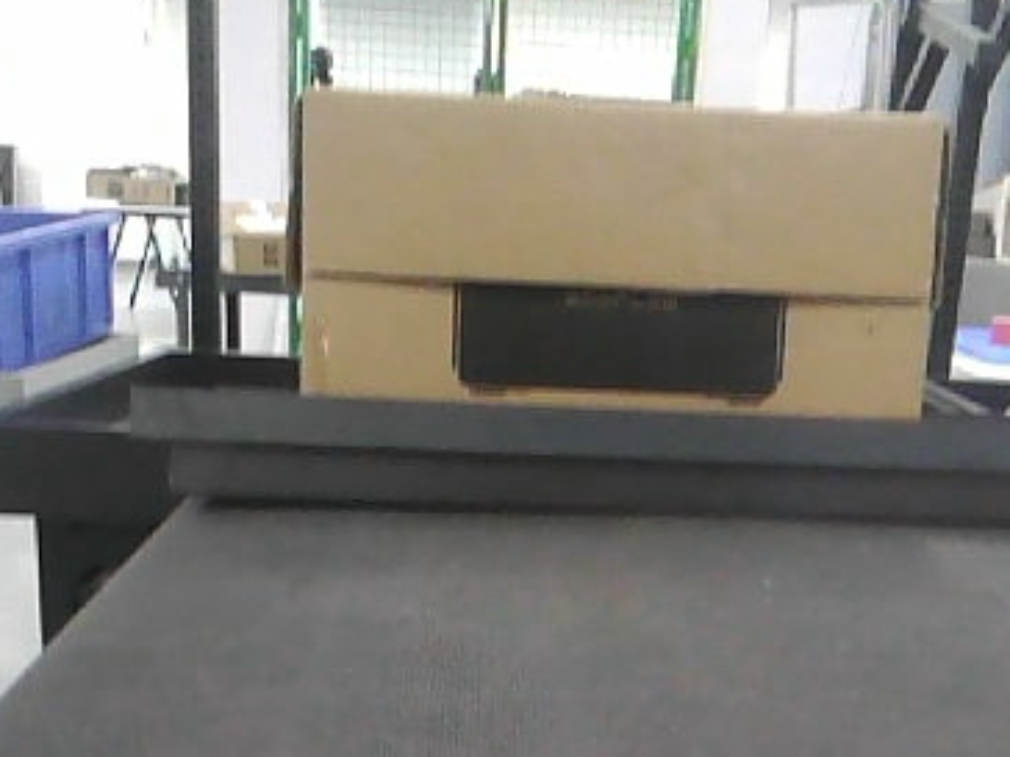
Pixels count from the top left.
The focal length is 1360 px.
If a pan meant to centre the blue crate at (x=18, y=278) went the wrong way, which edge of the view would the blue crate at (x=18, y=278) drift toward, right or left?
Left
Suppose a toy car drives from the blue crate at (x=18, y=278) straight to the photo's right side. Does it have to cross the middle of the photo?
Yes
